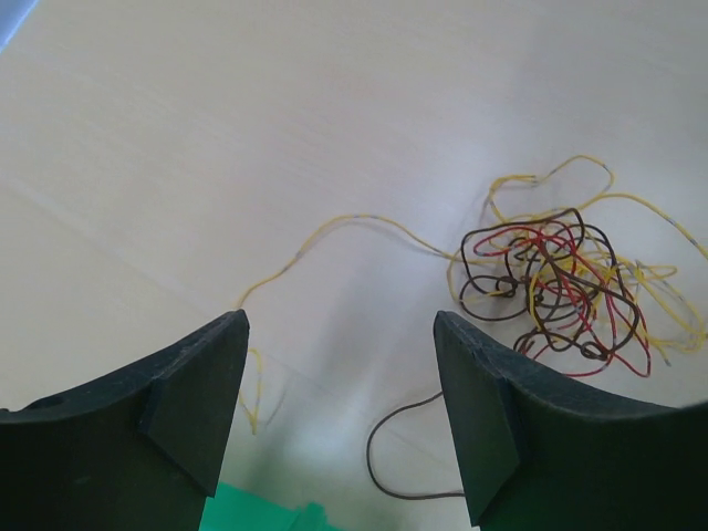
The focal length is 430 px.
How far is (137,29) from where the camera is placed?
0.338 m

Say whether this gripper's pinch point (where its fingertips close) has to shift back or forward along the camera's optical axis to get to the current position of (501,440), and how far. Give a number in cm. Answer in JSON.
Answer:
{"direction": "back", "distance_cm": 6.7}

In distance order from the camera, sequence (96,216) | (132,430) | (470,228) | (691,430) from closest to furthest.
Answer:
(691,430), (132,430), (470,228), (96,216)

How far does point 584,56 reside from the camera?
30.2 cm

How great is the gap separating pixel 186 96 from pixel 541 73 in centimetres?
25.9

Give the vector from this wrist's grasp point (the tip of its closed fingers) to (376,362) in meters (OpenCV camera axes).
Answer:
(0.018, 0.041, 0.124)

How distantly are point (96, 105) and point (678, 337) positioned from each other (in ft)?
1.425

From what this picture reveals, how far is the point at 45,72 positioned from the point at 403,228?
1.011 ft

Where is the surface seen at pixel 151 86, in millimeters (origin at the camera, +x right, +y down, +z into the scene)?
(-157, -141, 327)

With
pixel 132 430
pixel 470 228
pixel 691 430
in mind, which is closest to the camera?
pixel 691 430

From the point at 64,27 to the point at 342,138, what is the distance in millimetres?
250

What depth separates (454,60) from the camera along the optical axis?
31.0 cm

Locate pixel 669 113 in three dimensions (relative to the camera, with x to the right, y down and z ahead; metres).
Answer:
(0.211, -0.107, 0.289)

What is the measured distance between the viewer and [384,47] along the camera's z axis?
317 mm

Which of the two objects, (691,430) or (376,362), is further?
(376,362)

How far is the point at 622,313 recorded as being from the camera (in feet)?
0.872

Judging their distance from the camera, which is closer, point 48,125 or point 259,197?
point 259,197

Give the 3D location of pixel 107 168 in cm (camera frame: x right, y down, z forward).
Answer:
(-18.4, -7.6, 31.7)

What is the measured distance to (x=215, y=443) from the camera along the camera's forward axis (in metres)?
0.115

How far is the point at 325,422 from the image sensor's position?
26.9 centimetres

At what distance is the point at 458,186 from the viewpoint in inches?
11.48

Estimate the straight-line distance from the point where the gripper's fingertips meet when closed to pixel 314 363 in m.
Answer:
0.136

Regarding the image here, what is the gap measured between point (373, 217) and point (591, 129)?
0.160 metres

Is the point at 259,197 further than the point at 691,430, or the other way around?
the point at 259,197

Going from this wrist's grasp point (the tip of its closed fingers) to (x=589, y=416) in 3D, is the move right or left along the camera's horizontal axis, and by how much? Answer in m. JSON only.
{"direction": "right", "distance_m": 0.036}

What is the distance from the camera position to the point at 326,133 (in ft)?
1.009

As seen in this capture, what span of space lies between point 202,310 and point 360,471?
0.145m
